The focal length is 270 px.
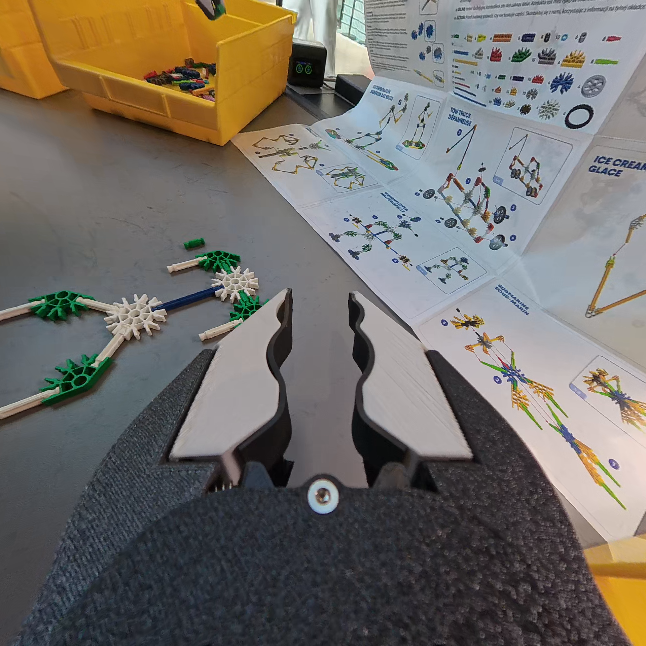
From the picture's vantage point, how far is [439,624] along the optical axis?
0.04 m

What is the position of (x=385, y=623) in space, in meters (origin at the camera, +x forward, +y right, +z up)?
(0.038, 0.009, -0.042)

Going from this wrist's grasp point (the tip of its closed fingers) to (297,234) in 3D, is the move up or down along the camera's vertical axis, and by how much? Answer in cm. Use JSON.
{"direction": "up", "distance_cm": 7.9}

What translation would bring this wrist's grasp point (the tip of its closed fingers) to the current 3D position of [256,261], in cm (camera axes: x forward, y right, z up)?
(10.1, -6.2, 4.3)

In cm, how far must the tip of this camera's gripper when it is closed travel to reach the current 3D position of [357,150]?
36.1

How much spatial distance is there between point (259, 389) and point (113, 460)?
36 mm

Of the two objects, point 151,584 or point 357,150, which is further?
point 357,150

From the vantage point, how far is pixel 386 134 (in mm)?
424

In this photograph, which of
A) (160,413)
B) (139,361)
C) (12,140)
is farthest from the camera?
(12,140)

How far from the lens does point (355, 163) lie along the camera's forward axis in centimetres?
39.4

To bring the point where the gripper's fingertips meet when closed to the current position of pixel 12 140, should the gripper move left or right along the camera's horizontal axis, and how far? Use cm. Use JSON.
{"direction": "left", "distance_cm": 34.1}

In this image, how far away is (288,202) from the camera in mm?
316

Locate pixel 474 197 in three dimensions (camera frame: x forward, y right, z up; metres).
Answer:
(0.327, 0.183, 0.151)

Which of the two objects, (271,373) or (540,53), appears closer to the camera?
(271,373)

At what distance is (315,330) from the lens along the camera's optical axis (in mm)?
221

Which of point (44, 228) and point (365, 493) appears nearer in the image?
point (365, 493)

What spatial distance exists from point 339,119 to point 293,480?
53.0 cm

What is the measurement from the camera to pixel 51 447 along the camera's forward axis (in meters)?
0.15

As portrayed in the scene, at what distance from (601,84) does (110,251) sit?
40.9 centimetres

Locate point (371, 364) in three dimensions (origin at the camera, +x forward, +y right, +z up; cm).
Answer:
(9.0, 1.6, -1.4)

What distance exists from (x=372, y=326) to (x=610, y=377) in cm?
26.3

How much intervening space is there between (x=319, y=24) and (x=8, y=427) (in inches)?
180.15

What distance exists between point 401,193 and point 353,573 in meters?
0.40

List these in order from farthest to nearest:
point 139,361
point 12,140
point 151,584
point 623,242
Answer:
point 12,140 → point 623,242 → point 139,361 → point 151,584

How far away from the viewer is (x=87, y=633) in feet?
0.12

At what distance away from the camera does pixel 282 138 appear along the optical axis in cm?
40.2

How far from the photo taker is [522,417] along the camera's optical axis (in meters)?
0.20
